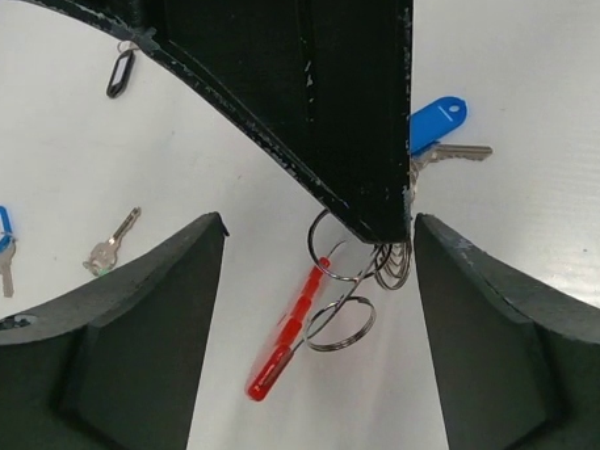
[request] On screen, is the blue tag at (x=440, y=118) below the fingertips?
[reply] No.
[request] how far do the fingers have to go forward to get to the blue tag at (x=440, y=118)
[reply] Around 11.7 centimeters to go.
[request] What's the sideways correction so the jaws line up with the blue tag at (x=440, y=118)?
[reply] It's 6.6 centimeters right.
